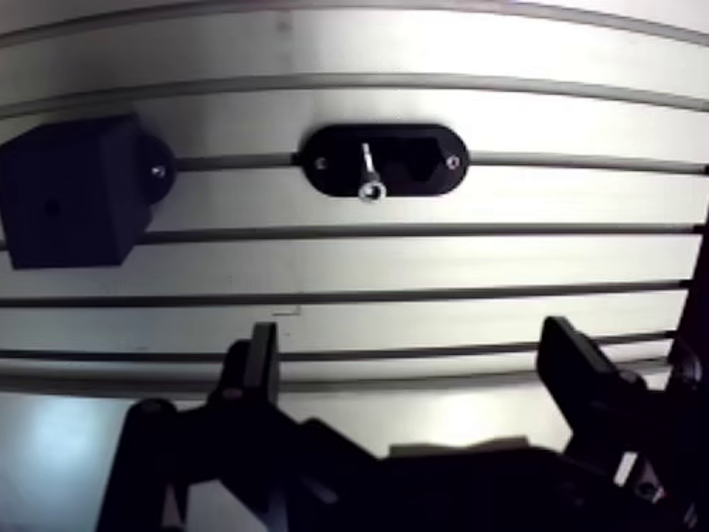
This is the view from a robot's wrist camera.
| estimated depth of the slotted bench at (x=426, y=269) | 37.8 cm |
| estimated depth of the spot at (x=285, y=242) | 36.2 cm |
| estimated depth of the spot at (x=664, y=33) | 31.9 cm |
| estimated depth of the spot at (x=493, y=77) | 32.8 cm |
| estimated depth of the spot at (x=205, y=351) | 39.6 cm |
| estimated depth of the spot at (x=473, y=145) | 34.1 cm |
